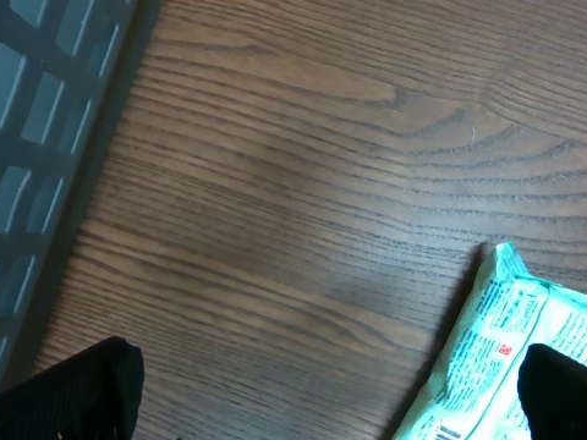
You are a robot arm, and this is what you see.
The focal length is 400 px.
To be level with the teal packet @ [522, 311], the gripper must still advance 8 centimetres.
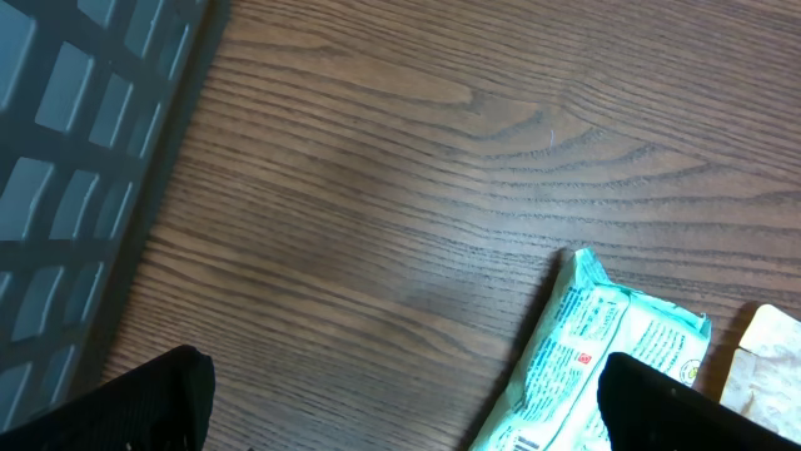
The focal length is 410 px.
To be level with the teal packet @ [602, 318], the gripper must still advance 8 centimetres.
